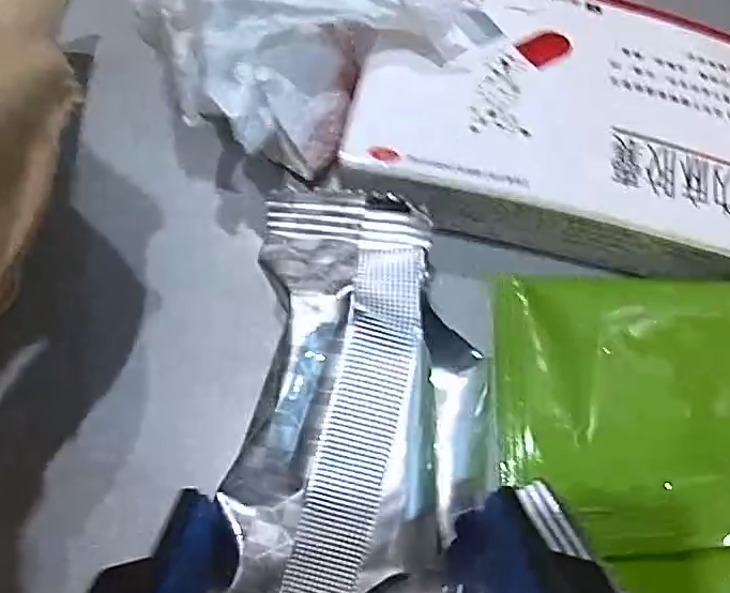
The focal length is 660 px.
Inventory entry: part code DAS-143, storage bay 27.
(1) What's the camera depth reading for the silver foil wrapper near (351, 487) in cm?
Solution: 10.7 centimeters
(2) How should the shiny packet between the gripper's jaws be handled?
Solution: Gently, to avoid tearing it.
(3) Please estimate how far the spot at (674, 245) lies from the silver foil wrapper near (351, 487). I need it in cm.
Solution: 8.1 centimeters
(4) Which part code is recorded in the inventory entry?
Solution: The recorded part code is DAS-143.
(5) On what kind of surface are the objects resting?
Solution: The objects are resting on a plain grey surface.
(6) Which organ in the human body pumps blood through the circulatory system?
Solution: The heart pumps blood through the circulatory system.
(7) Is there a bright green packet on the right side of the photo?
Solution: Yes, there is.
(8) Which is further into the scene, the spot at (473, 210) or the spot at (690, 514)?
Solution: the spot at (473, 210)
